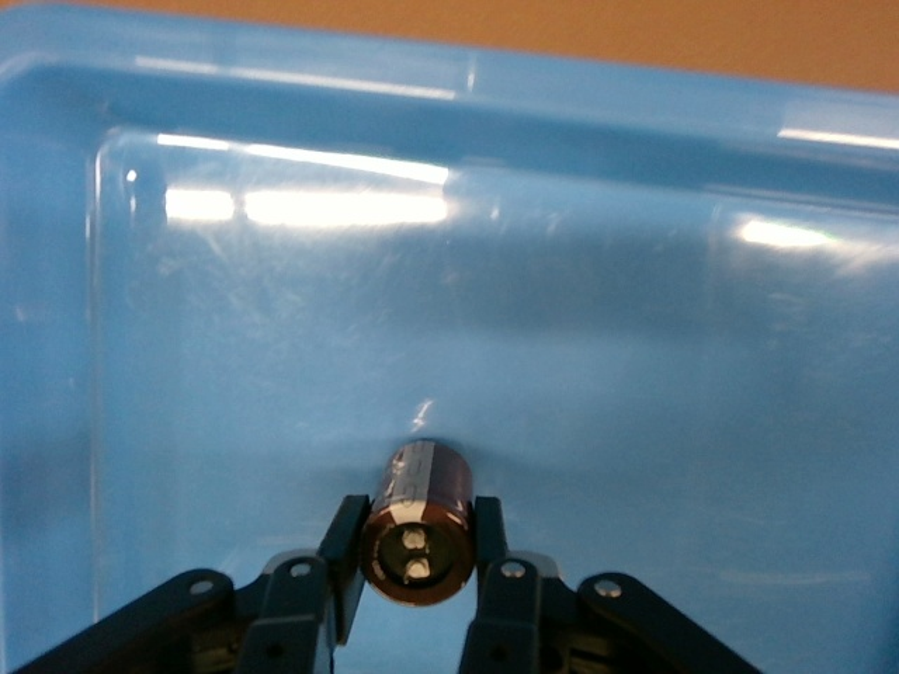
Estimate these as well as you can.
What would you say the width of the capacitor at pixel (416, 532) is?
28 mm
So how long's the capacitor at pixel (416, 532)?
50 mm
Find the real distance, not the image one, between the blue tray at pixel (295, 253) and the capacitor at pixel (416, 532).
93 mm
